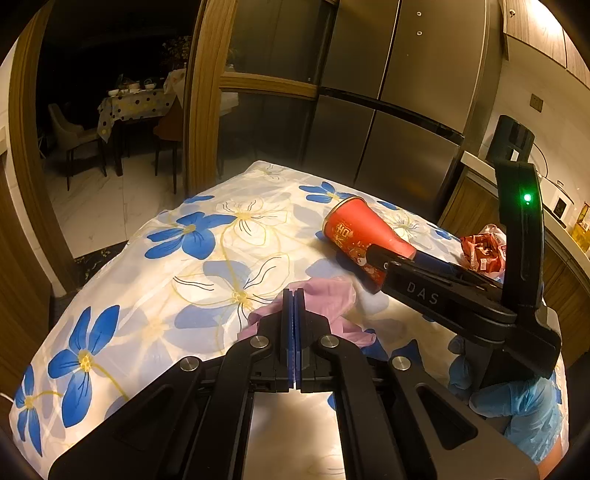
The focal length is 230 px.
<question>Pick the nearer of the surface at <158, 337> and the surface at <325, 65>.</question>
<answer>Depth-wise, of the surface at <158, 337> and the surface at <325, 65>, the nearer is the surface at <158, 337>.</answer>
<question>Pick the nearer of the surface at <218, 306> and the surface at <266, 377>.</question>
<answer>Depth-wise, of the surface at <218, 306> and the surface at <266, 377>, the nearer is the surface at <266, 377>.</answer>
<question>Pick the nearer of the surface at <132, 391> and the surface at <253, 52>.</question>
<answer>Depth-wise, of the surface at <132, 391> and the surface at <253, 52>, the nearer is the surface at <132, 391>.</answer>
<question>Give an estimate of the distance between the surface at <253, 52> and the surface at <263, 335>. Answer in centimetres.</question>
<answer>The estimated distance from the surface at <263, 335> to the surface at <253, 52> is 109.0 cm.</answer>
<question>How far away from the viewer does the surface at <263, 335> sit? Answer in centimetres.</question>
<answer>Measured from the camera, the surface at <263, 335> is 8.7 cm away.</answer>
